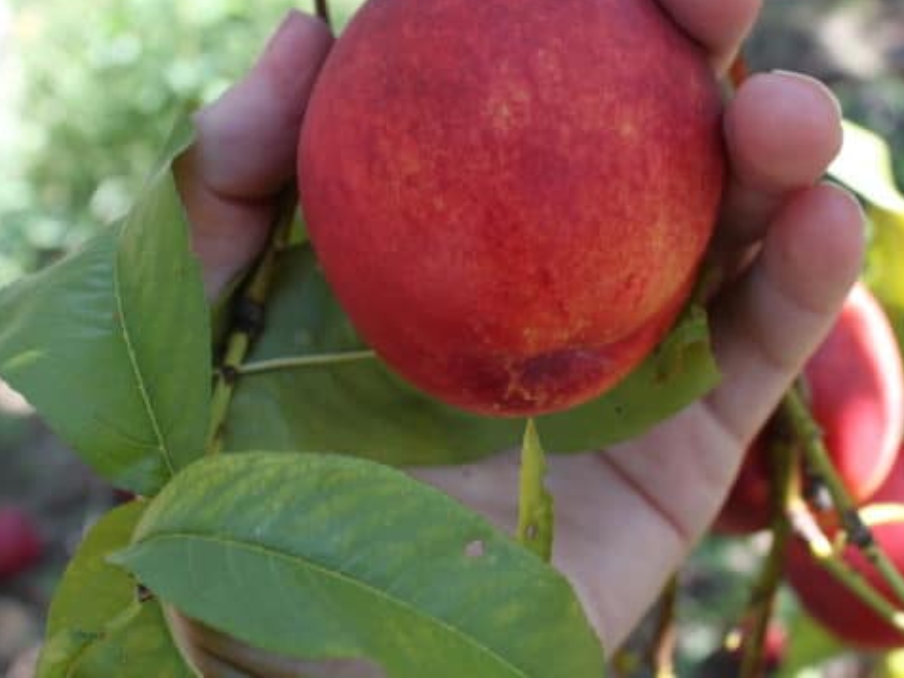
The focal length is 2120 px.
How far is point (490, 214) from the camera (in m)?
0.315
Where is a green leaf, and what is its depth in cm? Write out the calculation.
Location: (415, 416)
Opposite edges: (236, 385), (708, 389)
Size in the image = √((708 - 236)² + (389 - 385)²) = 472 px
True size ≈ 8.0 cm
Distance = focal length × true size / size in the image = 2120 × 8.0 / 472 = 35.9 cm
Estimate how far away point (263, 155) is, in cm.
37.9
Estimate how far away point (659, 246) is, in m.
0.325
